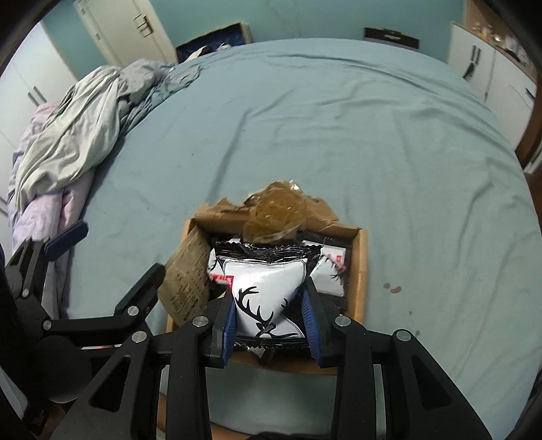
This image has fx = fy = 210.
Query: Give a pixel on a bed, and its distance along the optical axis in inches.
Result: x=339, y=135, 11.6 inches
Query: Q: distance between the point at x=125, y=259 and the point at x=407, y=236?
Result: 16.2 inches
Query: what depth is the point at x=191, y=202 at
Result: 11.6 inches
